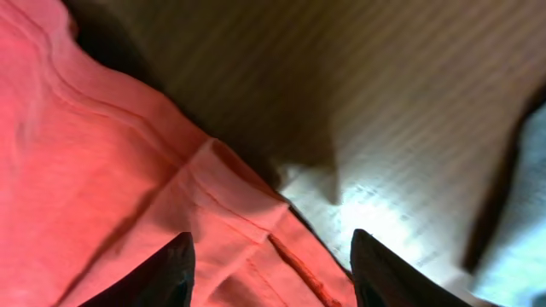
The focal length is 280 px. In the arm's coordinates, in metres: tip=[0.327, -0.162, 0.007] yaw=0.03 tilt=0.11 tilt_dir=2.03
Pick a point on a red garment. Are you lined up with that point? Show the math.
Red garment: pixel (118, 177)
Where the gripper would land: (271, 237)
Gap right in the image ~ -0.060 m
Gap up in the image ~ 0.019 m
Image right, in the arm's axes = (cos(yaw), sin(yaw)) = (cos(0.03), sin(0.03)) = (1.000, 0.030)
Image up, in the arm's axes = (-sin(yaw), cos(yaw)) = (-0.030, 1.000)
Move = gap right * image right + gap up * image up = -0.060 * (1.000, 0.030) + 0.019 * (-0.030, 1.000) = (-0.061, 0.017) m
Goal = tip + move = (0.327, -0.162) + (-0.061, 0.017) = (0.266, -0.145) m
Distance to move = sqrt((-0.061)**2 + 0.017**2) = 0.063 m
Lined up (within 0.02 m)? 0.063 >= 0.02, so no
